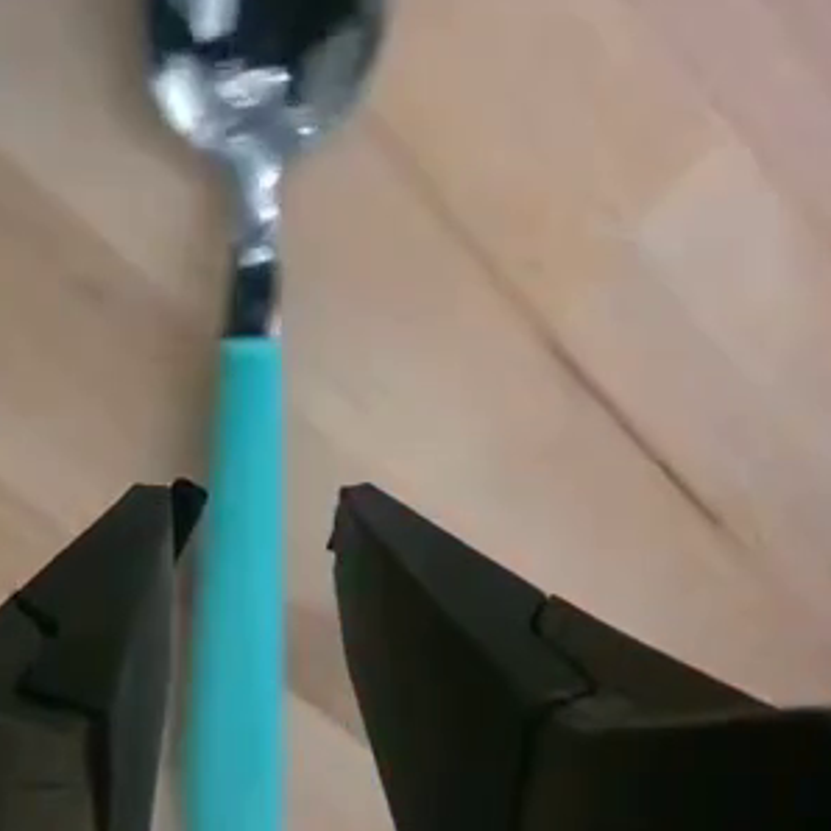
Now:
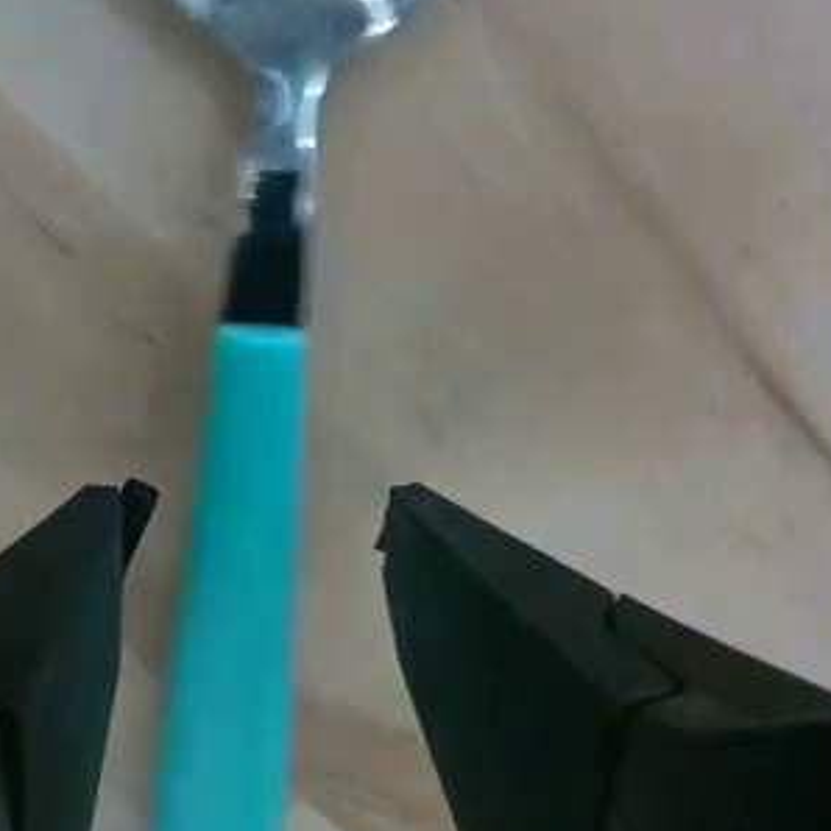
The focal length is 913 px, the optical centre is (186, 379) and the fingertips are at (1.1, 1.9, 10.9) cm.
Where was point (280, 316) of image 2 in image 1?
[260, 328]
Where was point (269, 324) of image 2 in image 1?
[256, 336]
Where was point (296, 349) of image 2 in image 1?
[275, 354]
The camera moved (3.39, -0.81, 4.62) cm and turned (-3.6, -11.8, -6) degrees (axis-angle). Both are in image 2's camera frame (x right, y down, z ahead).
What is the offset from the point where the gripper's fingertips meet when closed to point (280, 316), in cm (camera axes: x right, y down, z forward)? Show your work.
In image 1: (260, 328)
Lens distortion: small
With the camera's turn undone = (260, 328) rotated by (3.6, 11.8, 6) degrees = (464, 285)
Parallax in x = 464 - 280 = 184 px
Pixels from centre = 464 - 186 = 278 px
Depth = (focal length × move right - pixels from centre × move ahead) / parallax = (913 × 3.39 - 278 × 4.62) / 184 = (3095.07 - 1284.36) / 184 = 1810.71 / 184 = 9.8 cm
Right of the camera = (x - centre x) × depth / focal length = (280 - 186) × 9.8 / 913 = 1.0 cm
Down from the camera = (y - centre y) × depth / focal length = (316 - 379) × 9.8 / 913 = -0.7 cm
From the fingertips = (right, down, depth) - fingertips = (1.0, -0.7, 9.8) - (1.1, 1.9, 10.9) = (-0.1, -2.6, -1.1) cm
Would closing now pinch that exact spot? no
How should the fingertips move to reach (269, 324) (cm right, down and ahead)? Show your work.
In image 1: (256, 336)
Lens distortion: small
With the camera's turn undone = (256, 336) rotated by (3.6, 11.8, 6) degrees = (459, 293)
Parallax in x = 459 - 269 = 190 px
Pixels from centre = 459 - 186 = 273 px
Depth = (focal length × move right - pixels from centre × move ahead) / parallax = (913 × 3.39 - 273 × 4.62) / 190 = (3095.07 - 1261.26) / 190 = 1833.81 / 190 = 9.7 cm
Right of the camera = (x - centre x) × depth / focal length = (269 - 186) × 9.7 / 913 = 0.9 cm
Down from the camera = (y - centre y) × depth / focal length = (324 - 379) × 9.7 / 913 = -0.6 cm
From the fingertips = (right, down, depth) - fingertips = (0.9, -0.6, 9.7) - (1.1, 1.9, 10.9) = (-0.2, -2.5, -1.2) cm
Would closing now pinch that exact spot? no
